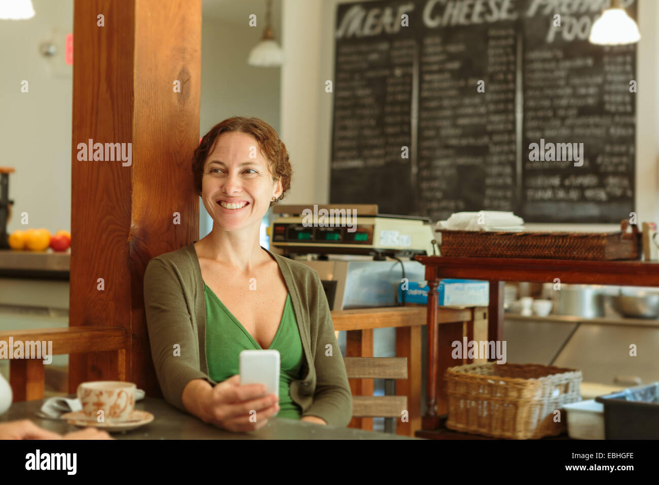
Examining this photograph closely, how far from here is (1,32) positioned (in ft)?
18.7

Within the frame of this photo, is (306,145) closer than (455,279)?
No

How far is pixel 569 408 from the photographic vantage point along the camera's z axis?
2438 mm

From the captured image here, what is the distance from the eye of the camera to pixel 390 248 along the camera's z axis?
274cm

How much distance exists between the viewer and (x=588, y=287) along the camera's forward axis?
3.82 m

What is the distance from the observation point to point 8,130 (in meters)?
5.77

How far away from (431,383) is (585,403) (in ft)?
1.68

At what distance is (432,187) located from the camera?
4711 millimetres

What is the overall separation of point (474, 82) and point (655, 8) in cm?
108

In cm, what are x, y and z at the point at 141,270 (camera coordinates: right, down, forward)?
(-45, 7, 177)

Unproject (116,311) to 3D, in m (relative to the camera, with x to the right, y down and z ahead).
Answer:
(-0.50, 0.16, 1.76)

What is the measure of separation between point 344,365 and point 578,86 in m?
3.13

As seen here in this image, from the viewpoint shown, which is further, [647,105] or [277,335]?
[647,105]

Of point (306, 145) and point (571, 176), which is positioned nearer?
point (571, 176)

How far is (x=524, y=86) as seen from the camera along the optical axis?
4.48 meters

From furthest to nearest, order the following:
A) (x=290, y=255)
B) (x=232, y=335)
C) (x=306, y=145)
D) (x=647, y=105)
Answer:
(x=306, y=145), (x=647, y=105), (x=290, y=255), (x=232, y=335)

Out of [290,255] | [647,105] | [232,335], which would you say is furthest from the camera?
[647,105]

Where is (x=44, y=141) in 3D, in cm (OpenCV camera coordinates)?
(-218, -78, 575)

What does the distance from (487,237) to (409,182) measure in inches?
90.3

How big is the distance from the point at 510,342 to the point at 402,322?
4.52 feet

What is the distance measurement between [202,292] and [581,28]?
3463 mm

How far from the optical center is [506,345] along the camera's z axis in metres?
3.68

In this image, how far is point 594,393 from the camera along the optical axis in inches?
123
